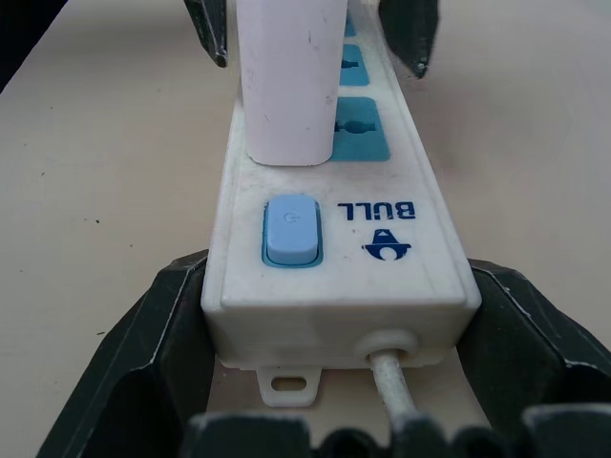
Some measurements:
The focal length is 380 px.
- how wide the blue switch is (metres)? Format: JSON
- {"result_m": 0.012}
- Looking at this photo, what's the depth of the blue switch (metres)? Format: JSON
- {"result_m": 0.077}
